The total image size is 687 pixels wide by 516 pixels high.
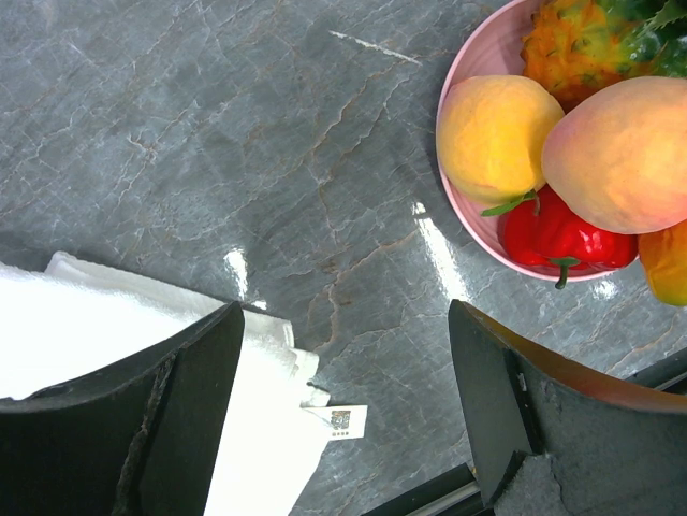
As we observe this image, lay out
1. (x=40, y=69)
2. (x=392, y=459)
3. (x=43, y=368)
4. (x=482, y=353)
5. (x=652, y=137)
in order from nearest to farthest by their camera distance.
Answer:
(x=482, y=353), (x=652, y=137), (x=43, y=368), (x=40, y=69), (x=392, y=459)

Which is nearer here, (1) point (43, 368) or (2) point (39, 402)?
(2) point (39, 402)

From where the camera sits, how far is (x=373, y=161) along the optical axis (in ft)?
0.975

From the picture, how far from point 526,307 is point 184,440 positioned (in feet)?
0.941

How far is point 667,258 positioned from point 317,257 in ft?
0.681

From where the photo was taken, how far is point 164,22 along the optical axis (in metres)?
0.271

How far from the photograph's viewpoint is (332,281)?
300 mm

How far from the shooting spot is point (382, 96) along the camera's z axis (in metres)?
0.294

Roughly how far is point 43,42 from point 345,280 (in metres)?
0.245

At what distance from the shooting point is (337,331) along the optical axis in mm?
304

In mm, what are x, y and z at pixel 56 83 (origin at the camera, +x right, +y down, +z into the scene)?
(-187, -112, 265)

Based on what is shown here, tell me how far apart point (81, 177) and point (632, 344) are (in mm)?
430

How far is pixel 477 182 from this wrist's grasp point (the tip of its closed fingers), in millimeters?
135

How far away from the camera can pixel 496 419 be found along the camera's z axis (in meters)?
0.101

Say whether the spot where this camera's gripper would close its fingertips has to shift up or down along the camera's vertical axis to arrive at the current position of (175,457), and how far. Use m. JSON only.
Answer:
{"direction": "down", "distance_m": 0.025}

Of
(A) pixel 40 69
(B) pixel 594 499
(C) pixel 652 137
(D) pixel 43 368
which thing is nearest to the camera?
(B) pixel 594 499

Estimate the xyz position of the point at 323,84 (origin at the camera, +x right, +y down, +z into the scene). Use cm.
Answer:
(-1.8, -12.0, 28.8)

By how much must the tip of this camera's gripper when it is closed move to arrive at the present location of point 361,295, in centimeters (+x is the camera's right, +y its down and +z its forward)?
(1.0, 0.7, 15.5)

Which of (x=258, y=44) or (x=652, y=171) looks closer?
(x=652, y=171)

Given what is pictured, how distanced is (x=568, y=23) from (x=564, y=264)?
14.3 centimetres

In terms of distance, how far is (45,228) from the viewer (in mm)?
271

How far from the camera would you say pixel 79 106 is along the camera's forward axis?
26.8 cm

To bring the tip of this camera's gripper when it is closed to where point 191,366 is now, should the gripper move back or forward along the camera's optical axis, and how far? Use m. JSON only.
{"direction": "back", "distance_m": 0.049}

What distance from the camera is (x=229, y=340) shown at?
131 millimetres

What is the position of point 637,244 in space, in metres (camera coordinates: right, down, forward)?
(0.174, -0.009, 0.252)

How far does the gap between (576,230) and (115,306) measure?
27.2cm

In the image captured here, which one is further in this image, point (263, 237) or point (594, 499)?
point (263, 237)
